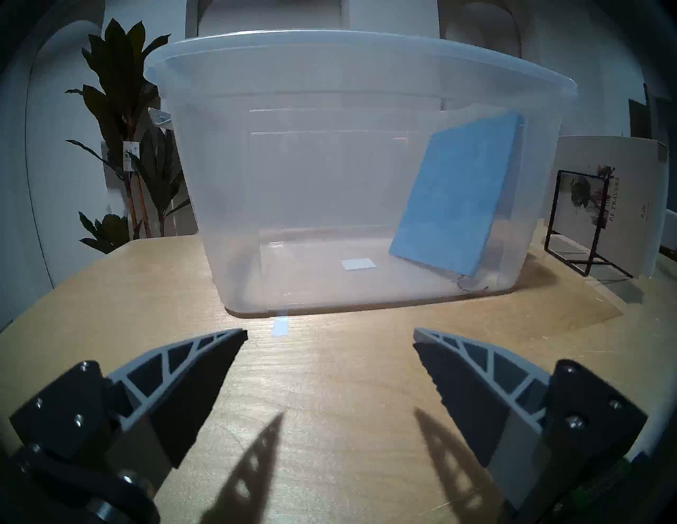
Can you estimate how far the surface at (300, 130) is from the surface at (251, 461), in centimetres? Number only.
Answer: 21.3
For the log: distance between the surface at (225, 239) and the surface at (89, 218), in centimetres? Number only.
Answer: 176.5
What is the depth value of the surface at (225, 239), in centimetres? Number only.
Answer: 21.7
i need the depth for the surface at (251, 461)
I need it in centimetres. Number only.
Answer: 12.3
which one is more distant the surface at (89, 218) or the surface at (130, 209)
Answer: surface at (89, 218)
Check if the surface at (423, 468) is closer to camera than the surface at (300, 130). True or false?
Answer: True.
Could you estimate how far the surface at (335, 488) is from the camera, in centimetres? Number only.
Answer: 11.0
